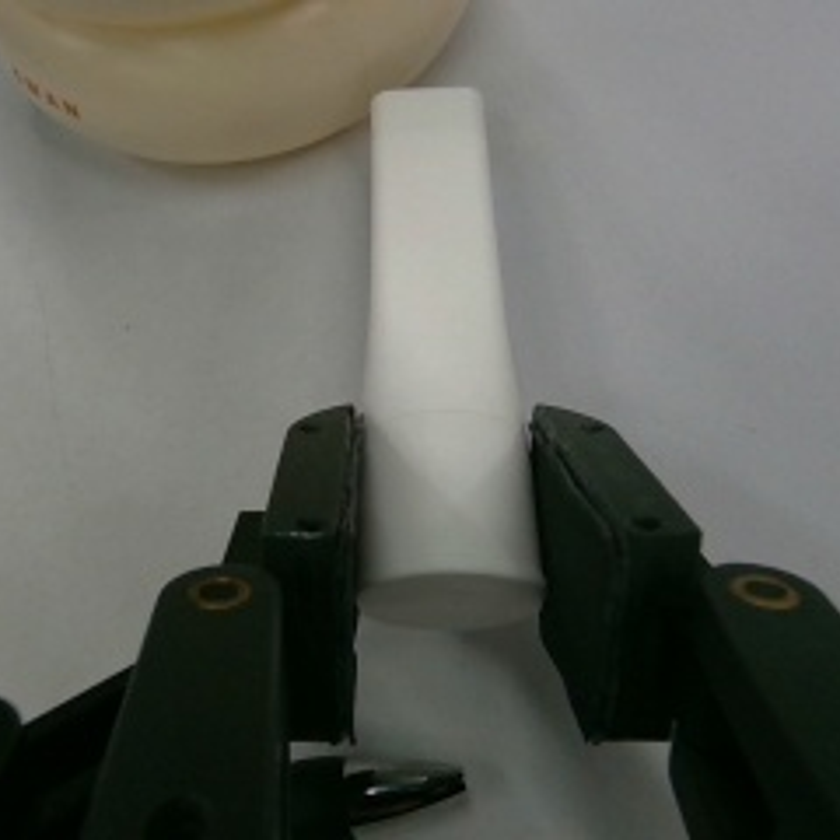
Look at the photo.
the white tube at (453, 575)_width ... 17 millimetres.
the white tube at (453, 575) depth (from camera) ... 78 millimetres.
